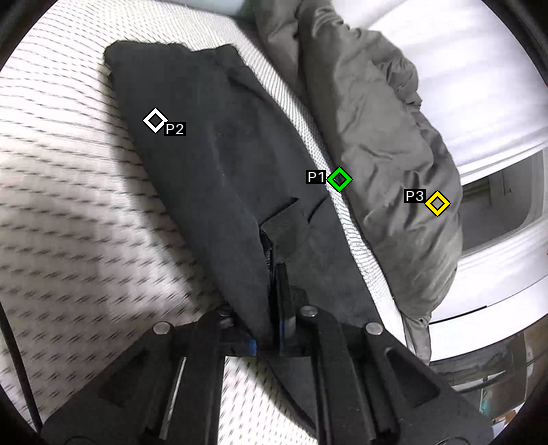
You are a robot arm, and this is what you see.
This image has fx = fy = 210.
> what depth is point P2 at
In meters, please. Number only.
0.102
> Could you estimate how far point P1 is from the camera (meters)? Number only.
0.366
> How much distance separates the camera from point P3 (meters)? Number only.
0.347
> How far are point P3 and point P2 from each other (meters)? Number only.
0.494
